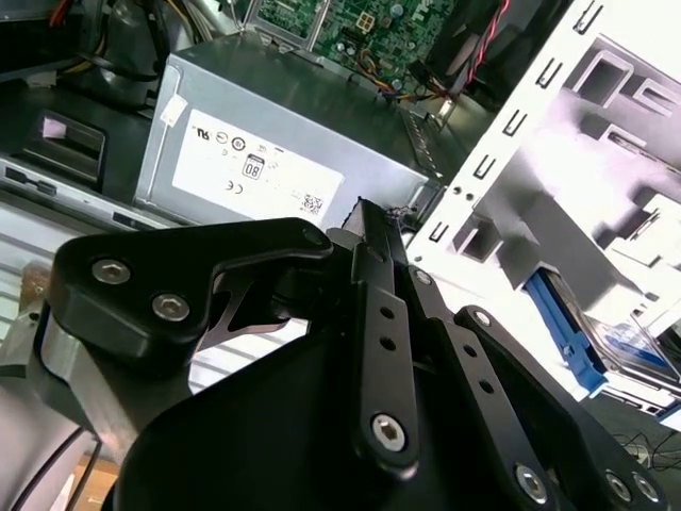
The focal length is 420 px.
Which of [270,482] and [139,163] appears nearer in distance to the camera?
[270,482]

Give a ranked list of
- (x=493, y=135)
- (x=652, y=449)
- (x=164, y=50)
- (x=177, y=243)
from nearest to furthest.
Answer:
(x=177, y=243) → (x=493, y=135) → (x=164, y=50) → (x=652, y=449)

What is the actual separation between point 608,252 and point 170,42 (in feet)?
1.370

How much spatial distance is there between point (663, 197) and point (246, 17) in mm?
362

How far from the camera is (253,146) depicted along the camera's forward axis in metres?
0.202

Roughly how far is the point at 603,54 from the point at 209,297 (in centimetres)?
31.6

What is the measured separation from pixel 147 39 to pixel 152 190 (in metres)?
0.169

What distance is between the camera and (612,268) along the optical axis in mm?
267

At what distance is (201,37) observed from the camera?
0.957ft

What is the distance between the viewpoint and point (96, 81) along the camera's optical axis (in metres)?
0.327

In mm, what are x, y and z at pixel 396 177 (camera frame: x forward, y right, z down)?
(208, 28, -37)

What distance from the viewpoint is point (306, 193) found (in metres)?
0.214

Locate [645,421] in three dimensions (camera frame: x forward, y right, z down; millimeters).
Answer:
(1720, 1264, 694)

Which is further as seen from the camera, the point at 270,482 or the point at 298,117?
the point at 298,117

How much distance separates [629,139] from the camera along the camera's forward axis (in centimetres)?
31.8

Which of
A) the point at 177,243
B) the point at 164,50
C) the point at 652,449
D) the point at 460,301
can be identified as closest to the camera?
the point at 177,243

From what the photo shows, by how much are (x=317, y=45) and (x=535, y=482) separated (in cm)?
30.3

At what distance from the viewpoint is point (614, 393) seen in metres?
0.286

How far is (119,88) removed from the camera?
33.2cm

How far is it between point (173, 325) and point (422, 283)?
74 mm

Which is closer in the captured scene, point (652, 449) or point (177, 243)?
point (177, 243)

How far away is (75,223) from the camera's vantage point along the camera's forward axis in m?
0.215

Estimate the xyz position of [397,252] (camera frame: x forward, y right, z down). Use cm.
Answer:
(13.5, 1.9, 0.0)
